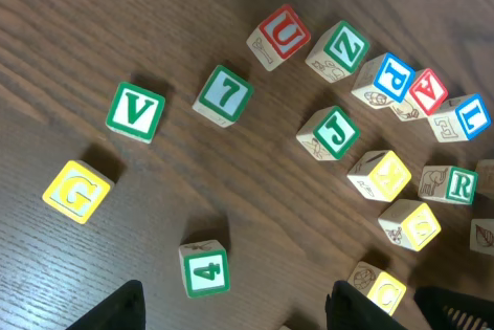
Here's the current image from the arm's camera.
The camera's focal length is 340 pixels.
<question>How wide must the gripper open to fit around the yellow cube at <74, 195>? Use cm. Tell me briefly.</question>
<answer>2.9 centimeters or so.</answer>
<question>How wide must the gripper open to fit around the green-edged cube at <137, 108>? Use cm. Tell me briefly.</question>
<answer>3.0 centimeters or so.</answer>
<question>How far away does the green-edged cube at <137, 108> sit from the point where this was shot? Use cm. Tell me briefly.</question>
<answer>21.6 centimeters or so.</answer>
